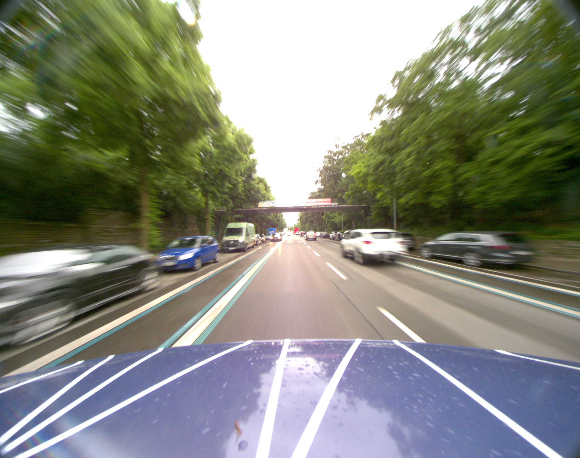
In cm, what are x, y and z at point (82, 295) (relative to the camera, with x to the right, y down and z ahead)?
(-385, 123, 383)

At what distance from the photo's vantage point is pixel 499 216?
16.7 metres

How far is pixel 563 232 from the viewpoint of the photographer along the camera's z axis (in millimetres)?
11013

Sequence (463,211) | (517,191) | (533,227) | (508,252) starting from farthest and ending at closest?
(463,211), (533,227), (517,191), (508,252)

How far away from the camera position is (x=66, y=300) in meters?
3.52

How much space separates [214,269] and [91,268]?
550 cm

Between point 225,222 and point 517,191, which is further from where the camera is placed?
point 225,222

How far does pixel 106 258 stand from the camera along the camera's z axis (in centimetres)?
465

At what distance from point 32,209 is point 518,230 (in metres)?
28.8

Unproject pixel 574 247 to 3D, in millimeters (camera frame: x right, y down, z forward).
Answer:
(12633, 849, 9499)

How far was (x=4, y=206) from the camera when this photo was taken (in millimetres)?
9870

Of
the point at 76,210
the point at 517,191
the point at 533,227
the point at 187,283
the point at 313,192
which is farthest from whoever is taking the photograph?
the point at 313,192

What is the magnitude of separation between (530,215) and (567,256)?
21.1ft

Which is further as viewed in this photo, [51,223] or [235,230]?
[235,230]

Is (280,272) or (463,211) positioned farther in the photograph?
(463,211)

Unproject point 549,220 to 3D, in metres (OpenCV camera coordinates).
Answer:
(15.10, -0.51, 12.47)

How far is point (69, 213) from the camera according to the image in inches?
481

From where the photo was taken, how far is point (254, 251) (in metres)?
18.1

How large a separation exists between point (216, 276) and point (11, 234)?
9.91 meters

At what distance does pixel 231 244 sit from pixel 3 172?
12647mm

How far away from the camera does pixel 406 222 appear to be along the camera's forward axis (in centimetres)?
2653

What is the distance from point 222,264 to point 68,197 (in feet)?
33.5

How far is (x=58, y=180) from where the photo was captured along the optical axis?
33.2 feet
